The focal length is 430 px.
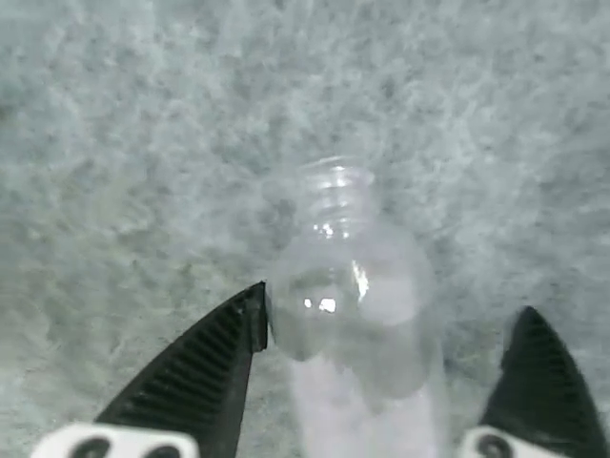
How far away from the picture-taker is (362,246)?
11.8 centimetres

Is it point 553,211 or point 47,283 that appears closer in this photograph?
point 553,211

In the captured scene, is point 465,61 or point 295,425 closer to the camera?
point 465,61

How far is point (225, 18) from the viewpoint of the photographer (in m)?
0.107

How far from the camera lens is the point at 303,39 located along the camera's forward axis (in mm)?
107

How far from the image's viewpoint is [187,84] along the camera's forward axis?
11.4 centimetres

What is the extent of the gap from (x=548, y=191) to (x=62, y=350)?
16.9cm

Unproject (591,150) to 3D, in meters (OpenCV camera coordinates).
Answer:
(0.071, -0.020, 0.111)

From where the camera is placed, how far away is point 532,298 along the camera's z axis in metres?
0.131

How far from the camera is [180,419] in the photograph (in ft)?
0.277

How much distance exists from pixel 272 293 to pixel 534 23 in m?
0.096

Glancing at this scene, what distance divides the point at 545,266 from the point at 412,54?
72 millimetres

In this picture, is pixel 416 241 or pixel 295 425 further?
pixel 295 425

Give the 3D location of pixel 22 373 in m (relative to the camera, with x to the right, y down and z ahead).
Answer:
(-0.111, 0.055, 0.163)

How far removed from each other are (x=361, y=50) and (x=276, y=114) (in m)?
0.027

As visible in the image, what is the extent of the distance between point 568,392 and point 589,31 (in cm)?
8.1

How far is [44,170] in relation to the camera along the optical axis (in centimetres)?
12.8

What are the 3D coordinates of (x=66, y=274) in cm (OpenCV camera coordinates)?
(-8.2, 1.5, 14.2)

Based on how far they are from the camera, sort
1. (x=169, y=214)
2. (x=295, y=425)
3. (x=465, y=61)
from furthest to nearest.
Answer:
1. (x=295, y=425)
2. (x=169, y=214)
3. (x=465, y=61)

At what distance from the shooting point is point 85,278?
14.2cm

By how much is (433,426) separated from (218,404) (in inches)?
3.14

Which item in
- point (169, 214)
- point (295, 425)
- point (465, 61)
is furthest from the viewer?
point (295, 425)

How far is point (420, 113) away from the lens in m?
0.112
